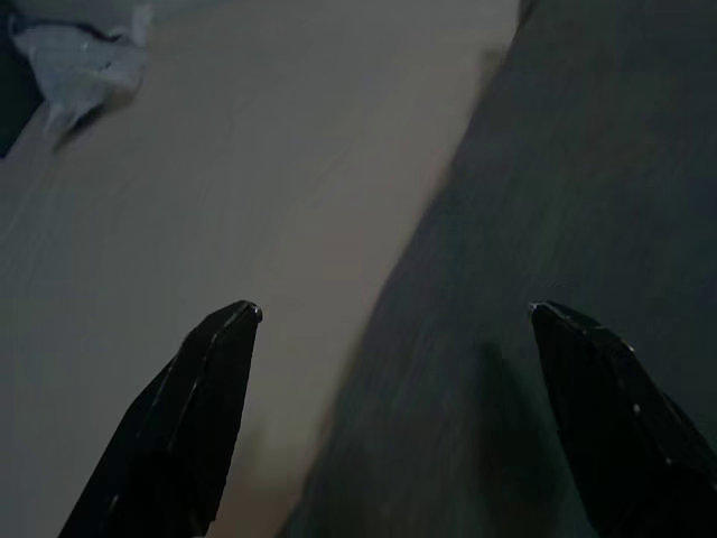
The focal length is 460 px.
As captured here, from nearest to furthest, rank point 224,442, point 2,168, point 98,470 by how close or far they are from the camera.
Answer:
1. point 98,470
2. point 224,442
3. point 2,168

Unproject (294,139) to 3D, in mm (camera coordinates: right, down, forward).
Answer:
(-66, -120, 438)

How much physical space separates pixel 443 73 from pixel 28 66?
643mm

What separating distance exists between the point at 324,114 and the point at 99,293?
259mm

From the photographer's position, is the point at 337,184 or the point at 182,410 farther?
the point at 337,184

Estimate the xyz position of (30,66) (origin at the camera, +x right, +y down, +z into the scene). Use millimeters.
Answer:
(-473, -281, 649)

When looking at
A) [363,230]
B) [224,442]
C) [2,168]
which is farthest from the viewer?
[2,168]

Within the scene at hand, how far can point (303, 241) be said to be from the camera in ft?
1.131

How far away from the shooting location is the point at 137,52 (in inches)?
27.11

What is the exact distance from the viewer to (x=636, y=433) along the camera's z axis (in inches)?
2.73

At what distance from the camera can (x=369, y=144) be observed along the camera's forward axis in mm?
401

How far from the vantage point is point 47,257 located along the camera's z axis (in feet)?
1.389

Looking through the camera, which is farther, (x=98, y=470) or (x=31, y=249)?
(x=31, y=249)

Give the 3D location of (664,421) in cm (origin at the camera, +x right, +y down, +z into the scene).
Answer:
(4.6, 2.4, 6.9)

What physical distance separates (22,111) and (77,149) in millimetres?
194

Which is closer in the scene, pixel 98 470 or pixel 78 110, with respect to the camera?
pixel 98 470

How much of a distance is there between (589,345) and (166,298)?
32.4 cm

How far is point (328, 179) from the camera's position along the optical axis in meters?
0.384

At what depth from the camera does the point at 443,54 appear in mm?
457

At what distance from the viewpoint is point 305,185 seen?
0.388 metres

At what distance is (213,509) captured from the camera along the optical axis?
80 millimetres

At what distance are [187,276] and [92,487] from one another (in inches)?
12.26

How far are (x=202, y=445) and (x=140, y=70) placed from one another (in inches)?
28.67
